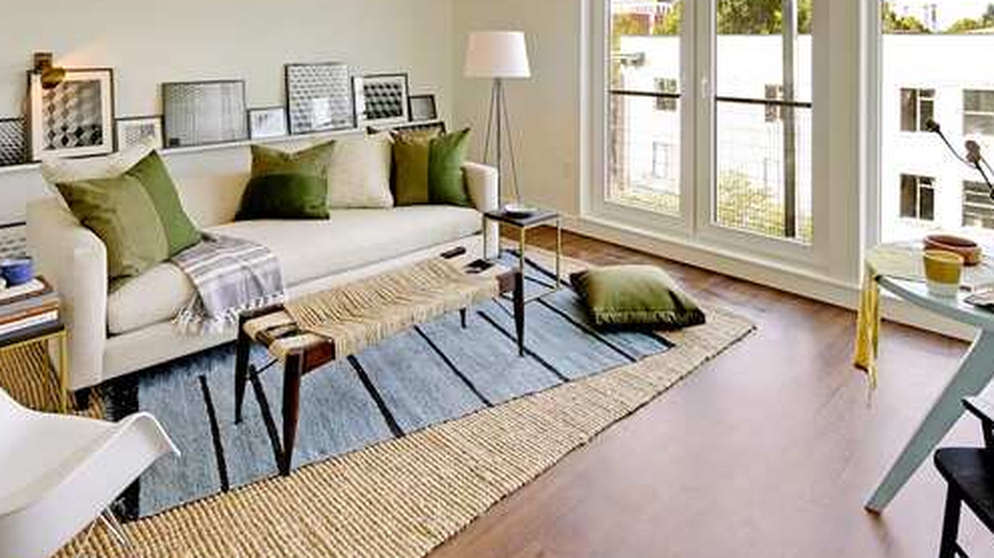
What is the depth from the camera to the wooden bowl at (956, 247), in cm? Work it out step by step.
Edge pixels: (924, 238), (981, 261)
True size across the line of sight ≈ 19.3 cm
Size in pixels = sqrt((981 - 924)^2 + (261 - 238)^2) = 61 px
Focal length ≈ 720 px
Depth = focal length * true size / size in pixels = 720 * 19.3 / 61 = 227.8 cm
